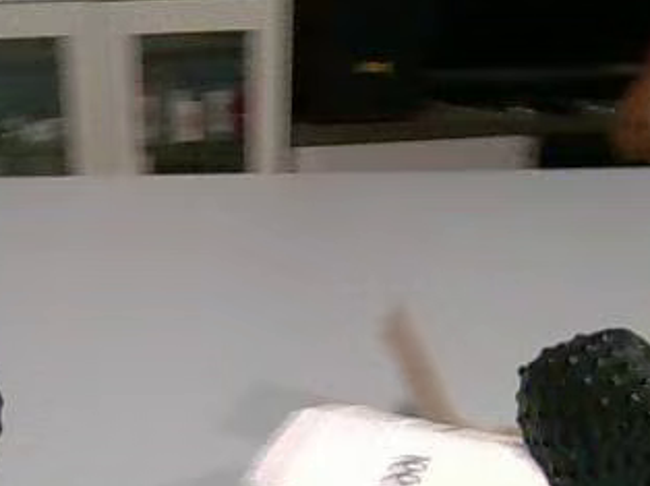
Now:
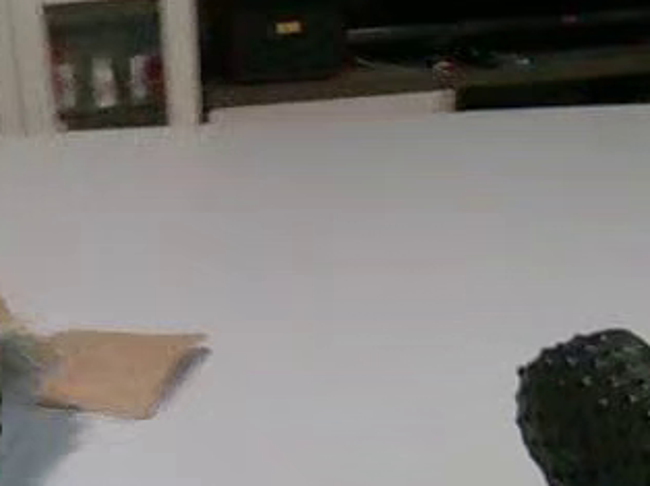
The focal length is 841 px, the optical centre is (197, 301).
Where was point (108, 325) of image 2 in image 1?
hidden
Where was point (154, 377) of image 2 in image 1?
out of view
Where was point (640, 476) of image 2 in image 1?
on the gripper
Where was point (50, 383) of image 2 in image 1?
out of view
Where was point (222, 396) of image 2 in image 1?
out of view
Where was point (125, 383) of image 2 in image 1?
out of view
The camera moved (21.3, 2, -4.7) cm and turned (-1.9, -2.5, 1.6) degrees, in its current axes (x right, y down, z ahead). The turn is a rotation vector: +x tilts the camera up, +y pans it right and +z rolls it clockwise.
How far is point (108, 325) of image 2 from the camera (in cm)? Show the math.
Same point in image 1: hidden, so can't triangulate
Depth ≈ 39.6 cm
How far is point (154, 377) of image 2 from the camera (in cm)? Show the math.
Same point in image 1: out of view, so can't triangulate
Depth ≈ 33.7 cm
